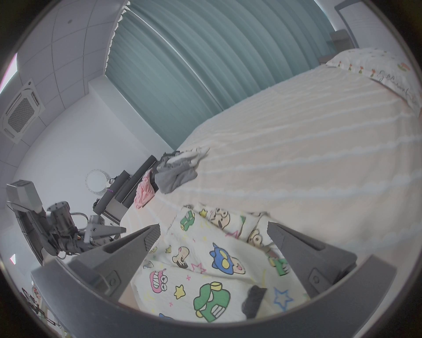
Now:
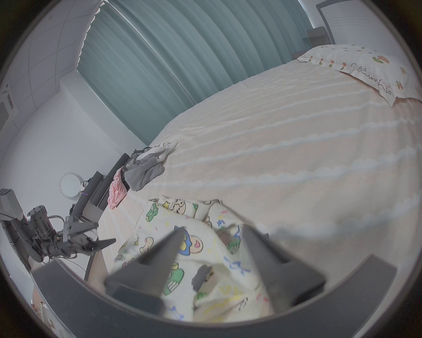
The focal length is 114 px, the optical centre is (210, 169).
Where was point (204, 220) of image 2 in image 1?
[251, 234]
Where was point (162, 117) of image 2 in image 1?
[189, 122]
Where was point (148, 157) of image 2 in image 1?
[180, 161]
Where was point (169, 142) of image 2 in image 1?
[200, 147]
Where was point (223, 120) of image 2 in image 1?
[259, 127]
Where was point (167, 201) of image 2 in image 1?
[204, 209]
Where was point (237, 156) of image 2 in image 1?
[283, 166]
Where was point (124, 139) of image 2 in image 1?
[152, 142]
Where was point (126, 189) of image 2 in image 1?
[154, 190]
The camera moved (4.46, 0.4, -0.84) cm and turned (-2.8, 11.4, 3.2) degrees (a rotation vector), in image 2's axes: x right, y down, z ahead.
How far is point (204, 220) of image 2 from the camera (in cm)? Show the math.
In image 1: (251, 234)
Lens distortion: too large to triangulate
Estimated depth ≈ 16.2 cm
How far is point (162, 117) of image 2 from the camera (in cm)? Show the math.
In image 1: (189, 122)
Lens distortion: too large to triangulate
Estimated depth ≈ 165.4 cm
